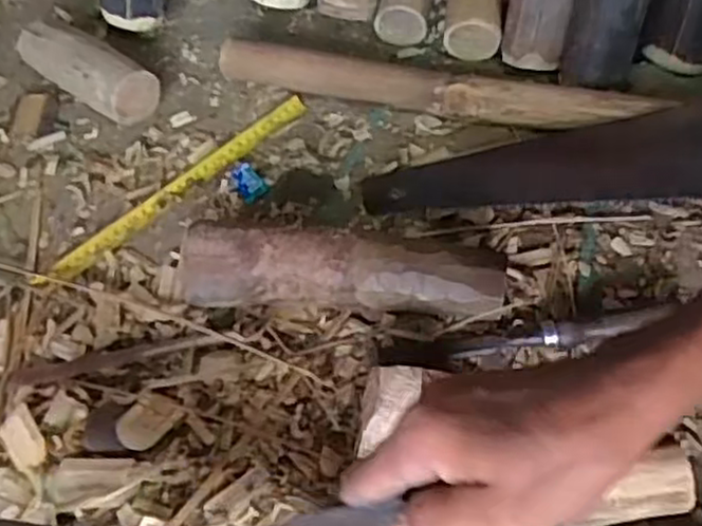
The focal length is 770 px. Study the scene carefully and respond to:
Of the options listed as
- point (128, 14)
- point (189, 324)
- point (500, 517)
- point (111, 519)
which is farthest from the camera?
point (128, 14)

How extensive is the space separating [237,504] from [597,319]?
292 millimetres

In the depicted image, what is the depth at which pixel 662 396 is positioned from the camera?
0.33m

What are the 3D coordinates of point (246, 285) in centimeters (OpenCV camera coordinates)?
(-7.7, 1.6, 60.0)

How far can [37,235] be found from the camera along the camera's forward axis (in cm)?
72.2

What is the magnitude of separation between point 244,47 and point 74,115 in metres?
0.19

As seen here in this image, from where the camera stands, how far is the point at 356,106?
29.36 inches

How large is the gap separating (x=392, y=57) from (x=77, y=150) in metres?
0.32

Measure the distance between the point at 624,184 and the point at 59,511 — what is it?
498 mm

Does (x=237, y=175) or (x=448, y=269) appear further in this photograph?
(x=237, y=175)

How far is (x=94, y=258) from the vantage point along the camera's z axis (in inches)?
27.41

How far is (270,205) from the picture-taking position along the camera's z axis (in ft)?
2.33

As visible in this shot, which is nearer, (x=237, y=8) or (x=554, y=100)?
(x=554, y=100)

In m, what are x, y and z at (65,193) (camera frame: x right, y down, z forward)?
(-0.263, -0.066, 0.741)

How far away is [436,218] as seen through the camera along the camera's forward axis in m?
0.67

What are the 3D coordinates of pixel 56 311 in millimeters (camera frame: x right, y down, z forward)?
(-241, 38, 670)

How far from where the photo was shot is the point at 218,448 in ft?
1.90

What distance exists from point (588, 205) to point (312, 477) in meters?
0.32

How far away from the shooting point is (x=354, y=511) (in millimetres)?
366

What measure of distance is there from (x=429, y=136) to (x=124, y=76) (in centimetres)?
29.1

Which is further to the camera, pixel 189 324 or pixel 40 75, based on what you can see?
pixel 40 75

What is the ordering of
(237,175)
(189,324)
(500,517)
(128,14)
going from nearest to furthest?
(500,517) < (189,324) < (237,175) < (128,14)

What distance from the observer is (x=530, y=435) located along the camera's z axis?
0.32m
